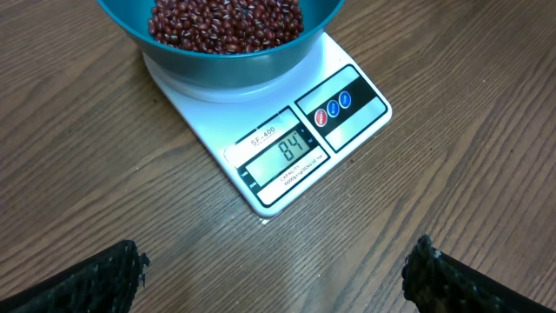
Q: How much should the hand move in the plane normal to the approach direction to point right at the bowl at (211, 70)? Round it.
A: left: 4 centimetres, up: 4 centimetres
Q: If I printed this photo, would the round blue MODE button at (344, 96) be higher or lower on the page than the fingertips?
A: higher
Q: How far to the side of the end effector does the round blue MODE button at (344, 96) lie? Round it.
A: right: 6 centimetres
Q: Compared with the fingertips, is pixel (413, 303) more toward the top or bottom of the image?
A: bottom
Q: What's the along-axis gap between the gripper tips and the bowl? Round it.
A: 10 centimetres
